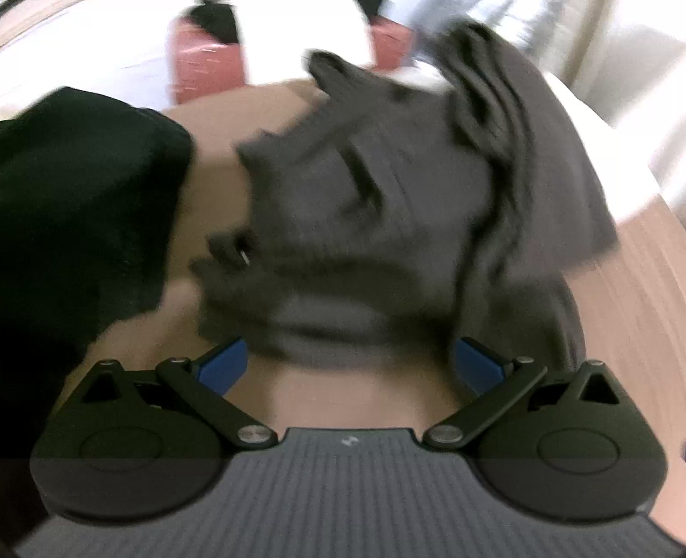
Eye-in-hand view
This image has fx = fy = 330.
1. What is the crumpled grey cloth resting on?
A light brown, wood-like surface.
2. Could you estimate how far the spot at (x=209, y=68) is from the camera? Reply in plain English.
377 mm, roughly.
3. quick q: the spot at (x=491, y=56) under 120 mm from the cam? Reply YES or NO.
NO
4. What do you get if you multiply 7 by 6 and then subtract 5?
Seven times six is 42, and subtracting 5 gives 37.
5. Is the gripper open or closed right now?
It is open.
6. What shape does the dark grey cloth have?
It is an irregular, crumpled heap with folds.
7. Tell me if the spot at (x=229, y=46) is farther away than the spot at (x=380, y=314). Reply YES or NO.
YES
